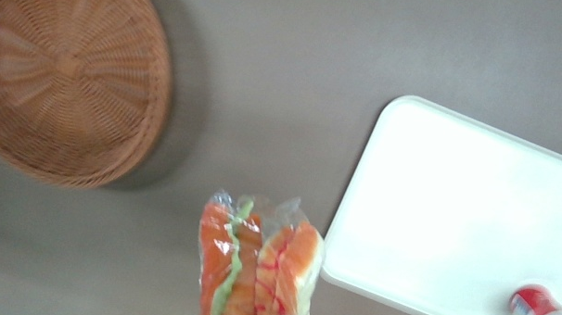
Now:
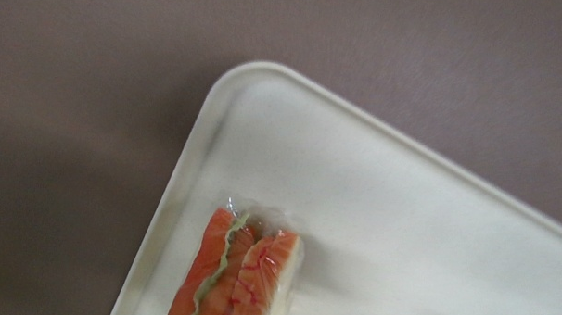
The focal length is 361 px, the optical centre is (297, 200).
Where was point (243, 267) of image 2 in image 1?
moved
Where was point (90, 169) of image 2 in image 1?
[316, 158]
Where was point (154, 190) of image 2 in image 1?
[349, 165]
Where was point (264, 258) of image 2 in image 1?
moved
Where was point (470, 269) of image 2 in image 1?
[512, 183]
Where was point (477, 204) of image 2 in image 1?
[512, 150]
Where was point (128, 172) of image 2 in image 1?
[336, 158]
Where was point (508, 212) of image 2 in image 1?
[528, 152]
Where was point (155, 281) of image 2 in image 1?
[351, 211]
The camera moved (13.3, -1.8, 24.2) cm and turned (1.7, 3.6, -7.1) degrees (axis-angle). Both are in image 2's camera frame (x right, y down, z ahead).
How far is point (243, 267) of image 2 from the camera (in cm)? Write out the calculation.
In image 1: it moved, so can't triangulate
Depth by eye: about 16.6 cm
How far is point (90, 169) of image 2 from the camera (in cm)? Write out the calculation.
In image 1: (316, 158)
Lens distortion: small
With the camera's turn undone = (316, 158) rotated by (-1.7, -3.6, 7.1) degrees = (298, 170)
Shift in x = 298 - 90 = 208 px
Pixels from centre = 298 - 297 = 1 px
Depth = (focal length * move right - pixels from centre * move ahead) / shift = (361 * 13.3 - 1 * 24.2) / 208 = (4801.3 - 24.2) / 208 = 4777.1 / 208 = 23.0 cm
